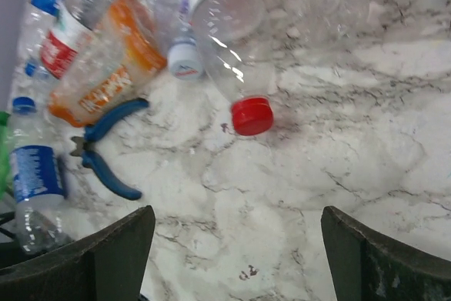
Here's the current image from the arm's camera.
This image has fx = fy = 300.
The horizontal offset in the image from the tool tip to the blue Pepsi label @ (33,162) is 28.6 cm left.
The horizontal offset in the image from the tool tip to the red cap @ (252,112) is 0.9 cm right.
The fingertips would draw even with the blue Pepsi label @ (33,162) after a forward move of 19.5 cm.
Only counting the approach direction, the red cap @ (252,112) is forward of the fingertip plane by 9.9 cm.
